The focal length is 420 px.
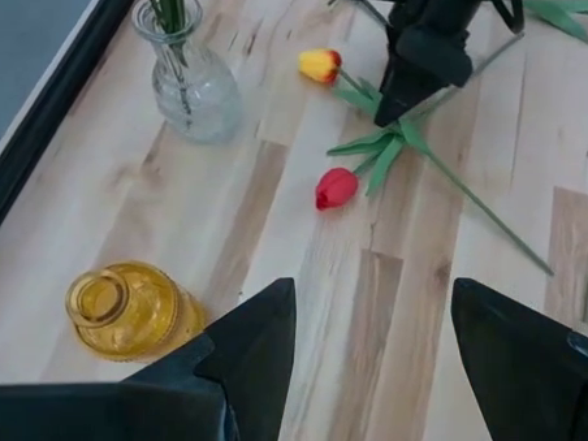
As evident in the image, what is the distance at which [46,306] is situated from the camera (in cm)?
37.7

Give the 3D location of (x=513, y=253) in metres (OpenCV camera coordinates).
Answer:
(0.206, 0.030, 0.376)

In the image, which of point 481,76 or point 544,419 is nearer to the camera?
point 544,419

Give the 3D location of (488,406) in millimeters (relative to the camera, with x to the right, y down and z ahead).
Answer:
(40, 38, 82)

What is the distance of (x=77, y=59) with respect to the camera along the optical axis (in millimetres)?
457

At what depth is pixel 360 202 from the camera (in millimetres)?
401

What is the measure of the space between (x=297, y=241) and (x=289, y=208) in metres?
0.033

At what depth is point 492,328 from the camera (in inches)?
3.11

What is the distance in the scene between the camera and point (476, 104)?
1.433 ft

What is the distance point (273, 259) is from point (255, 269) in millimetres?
19

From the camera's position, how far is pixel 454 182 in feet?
1.327

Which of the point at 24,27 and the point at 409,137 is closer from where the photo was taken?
the point at 409,137

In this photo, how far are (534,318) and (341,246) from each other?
0.310m

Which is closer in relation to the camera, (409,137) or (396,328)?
(396,328)

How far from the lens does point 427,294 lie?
0.366 meters

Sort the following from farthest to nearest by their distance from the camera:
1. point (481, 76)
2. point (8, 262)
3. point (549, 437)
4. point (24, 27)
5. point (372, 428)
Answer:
point (24, 27), point (481, 76), point (8, 262), point (372, 428), point (549, 437)

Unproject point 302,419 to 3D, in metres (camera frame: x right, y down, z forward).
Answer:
(0.007, 0.159, 0.335)

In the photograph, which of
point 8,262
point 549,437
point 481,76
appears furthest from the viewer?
point 481,76

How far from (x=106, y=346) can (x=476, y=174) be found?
0.350m

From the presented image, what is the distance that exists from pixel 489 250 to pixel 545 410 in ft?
1.138

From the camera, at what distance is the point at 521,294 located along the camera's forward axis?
0.361 m

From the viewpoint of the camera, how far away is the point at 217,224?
15.72 inches

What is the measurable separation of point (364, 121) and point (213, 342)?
39.2 cm
